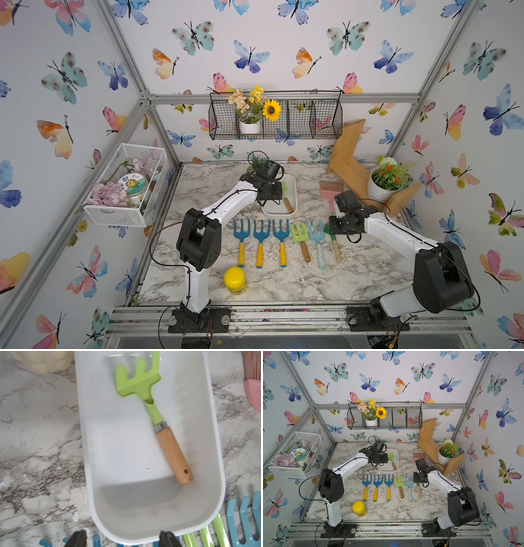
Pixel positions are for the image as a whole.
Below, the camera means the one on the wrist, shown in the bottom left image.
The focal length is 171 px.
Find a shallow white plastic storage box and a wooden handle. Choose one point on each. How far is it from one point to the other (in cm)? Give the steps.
Shallow white plastic storage box: pixel (119, 451), depth ≈ 24.6 cm
Wooden handle: pixel (175, 455), depth ≈ 23.9 cm
Difference in the image plane ≈ 7.8 cm
Depth difference = 24.6 - 23.9 = 0.7 cm
Distance = sqrt(difference in the image plane^2 + depth difference^2) = sqrt(7.8^2 + 0.7^2) = 7.8 cm
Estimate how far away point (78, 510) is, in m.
0.23
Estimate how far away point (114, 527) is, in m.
0.20
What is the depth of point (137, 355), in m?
0.26
